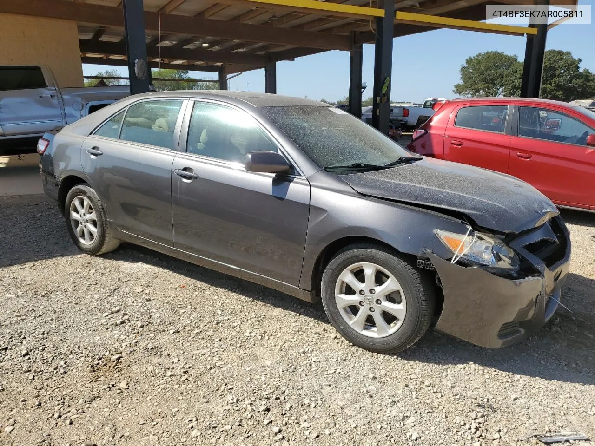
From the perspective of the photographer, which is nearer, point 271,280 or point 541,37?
point 271,280

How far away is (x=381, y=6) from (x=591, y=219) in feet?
19.0

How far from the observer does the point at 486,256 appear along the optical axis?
8.64ft

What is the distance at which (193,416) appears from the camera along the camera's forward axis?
2375mm

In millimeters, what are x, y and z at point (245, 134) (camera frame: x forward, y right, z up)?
(3443, -391, 663)

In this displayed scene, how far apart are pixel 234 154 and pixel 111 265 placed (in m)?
1.82

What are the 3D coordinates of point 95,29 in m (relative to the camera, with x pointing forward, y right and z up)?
(14.67, -6.44, 6.17)

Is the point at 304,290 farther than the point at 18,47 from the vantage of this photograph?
No

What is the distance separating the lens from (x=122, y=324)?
10.7ft

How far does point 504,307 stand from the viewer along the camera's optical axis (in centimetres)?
263

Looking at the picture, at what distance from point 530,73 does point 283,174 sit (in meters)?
10.5

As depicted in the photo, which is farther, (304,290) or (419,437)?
(304,290)

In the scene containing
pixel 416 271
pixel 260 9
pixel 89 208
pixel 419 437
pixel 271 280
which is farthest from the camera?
pixel 260 9

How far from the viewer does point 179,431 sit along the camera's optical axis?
2264mm

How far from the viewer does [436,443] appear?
224 cm

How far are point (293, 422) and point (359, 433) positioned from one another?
0.33 m

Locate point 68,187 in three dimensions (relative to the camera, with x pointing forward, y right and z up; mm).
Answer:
(4680, -2333, 362)

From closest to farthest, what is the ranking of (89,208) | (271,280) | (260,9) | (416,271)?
(416,271)
(271,280)
(89,208)
(260,9)

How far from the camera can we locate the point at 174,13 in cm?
1269

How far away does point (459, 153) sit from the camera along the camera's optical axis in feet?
21.9

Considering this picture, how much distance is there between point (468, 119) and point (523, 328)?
4.63m

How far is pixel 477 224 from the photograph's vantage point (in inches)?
106

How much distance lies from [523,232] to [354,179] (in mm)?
1109
